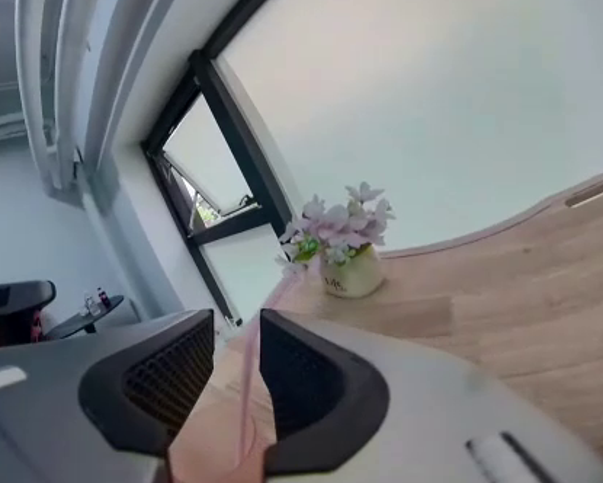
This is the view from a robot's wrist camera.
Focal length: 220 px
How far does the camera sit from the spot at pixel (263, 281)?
134.9 cm.
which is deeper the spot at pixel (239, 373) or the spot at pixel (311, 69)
The spot at pixel (311, 69).
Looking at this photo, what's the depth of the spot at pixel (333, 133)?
79.3 cm.
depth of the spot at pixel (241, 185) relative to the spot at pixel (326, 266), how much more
85.5 cm.
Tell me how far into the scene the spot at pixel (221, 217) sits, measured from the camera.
169.7 cm.
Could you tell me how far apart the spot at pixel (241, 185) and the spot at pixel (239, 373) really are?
113.2 cm.
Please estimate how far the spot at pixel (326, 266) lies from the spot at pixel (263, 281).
98.3 cm.
